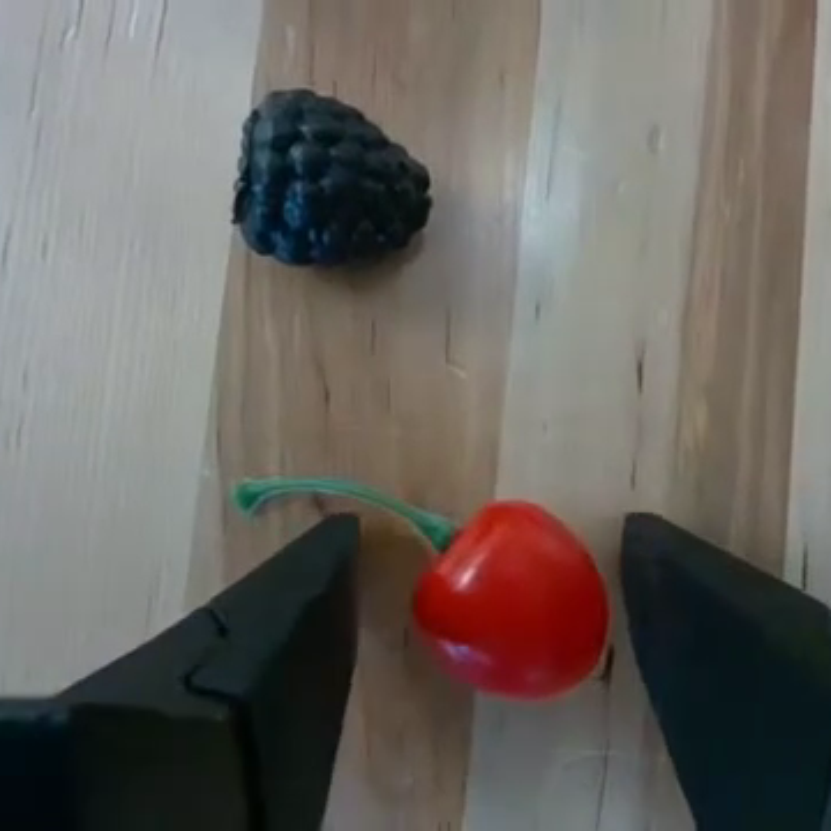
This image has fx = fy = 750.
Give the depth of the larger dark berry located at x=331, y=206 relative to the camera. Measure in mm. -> 98 mm
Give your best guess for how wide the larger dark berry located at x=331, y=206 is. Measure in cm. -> 2.6 cm
